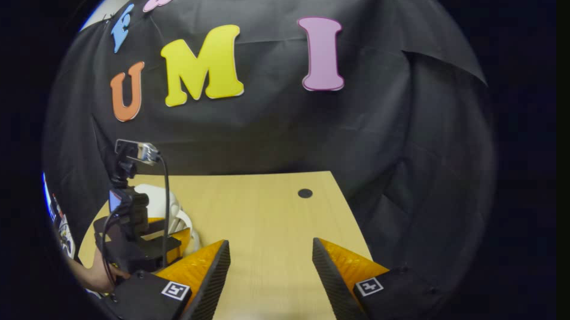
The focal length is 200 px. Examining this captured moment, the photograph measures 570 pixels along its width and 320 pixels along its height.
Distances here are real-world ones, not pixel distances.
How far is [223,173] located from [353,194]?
64.5 cm

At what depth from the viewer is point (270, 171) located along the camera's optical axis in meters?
0.854

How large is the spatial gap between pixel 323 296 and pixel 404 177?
769mm

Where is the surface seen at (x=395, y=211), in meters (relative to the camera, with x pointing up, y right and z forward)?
(-0.303, 0.613, 0.917)

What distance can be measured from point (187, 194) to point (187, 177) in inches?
6.03

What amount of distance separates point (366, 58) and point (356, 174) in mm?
584

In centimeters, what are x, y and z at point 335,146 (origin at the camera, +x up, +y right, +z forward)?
(6.7, 21.5, 80.7)

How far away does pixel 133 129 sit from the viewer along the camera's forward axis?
2.327 ft

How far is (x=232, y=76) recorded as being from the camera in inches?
25.58

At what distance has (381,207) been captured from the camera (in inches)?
39.74

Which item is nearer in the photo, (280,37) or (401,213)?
(280,37)

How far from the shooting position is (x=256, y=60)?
0.626 m

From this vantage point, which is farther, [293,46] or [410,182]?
[410,182]

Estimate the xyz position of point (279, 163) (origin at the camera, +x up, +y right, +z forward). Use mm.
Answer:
(-17, -22, 839)

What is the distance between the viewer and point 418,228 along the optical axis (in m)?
0.763

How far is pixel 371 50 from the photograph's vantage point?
0.619 meters

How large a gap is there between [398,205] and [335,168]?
0.443 metres

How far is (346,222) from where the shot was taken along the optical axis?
590mm

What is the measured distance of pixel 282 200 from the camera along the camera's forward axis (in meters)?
0.703

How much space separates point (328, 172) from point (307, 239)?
16.12 inches
